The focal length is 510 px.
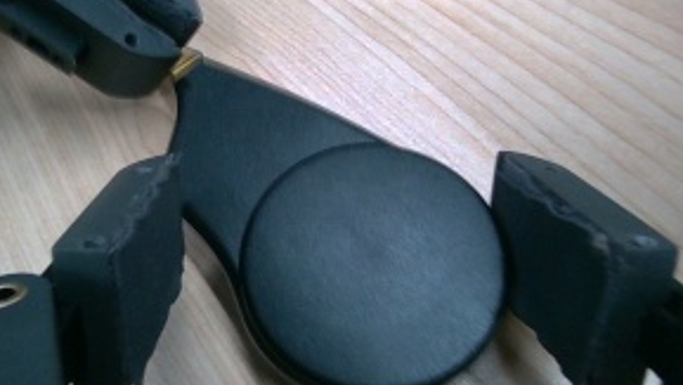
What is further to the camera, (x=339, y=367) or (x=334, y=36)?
(x=334, y=36)

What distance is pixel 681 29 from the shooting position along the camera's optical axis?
13.5 cm

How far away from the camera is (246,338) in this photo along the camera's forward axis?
105 millimetres

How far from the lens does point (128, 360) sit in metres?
0.07

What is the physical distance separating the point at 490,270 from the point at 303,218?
0.03 m

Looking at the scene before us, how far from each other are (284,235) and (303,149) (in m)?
0.02

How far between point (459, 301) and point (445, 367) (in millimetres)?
10

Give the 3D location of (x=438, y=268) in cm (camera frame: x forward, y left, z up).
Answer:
(8.5, -1.5, -1.2)

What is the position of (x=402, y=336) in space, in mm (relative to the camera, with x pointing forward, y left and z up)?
(80, -9, -22)

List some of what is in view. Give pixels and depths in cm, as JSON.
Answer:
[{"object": "black teardrop case", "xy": [374, 275], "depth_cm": 8.4}]

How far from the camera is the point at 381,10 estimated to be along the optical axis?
5.74 inches

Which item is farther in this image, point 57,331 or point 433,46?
point 433,46

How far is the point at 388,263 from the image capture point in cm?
8.5

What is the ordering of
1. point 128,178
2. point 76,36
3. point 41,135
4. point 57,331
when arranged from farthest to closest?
point 41,135 > point 76,36 > point 128,178 > point 57,331

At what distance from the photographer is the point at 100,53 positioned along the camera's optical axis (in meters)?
0.11

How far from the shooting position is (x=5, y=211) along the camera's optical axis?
12.2 cm

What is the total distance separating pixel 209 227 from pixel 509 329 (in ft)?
0.18

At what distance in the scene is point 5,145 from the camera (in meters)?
0.13
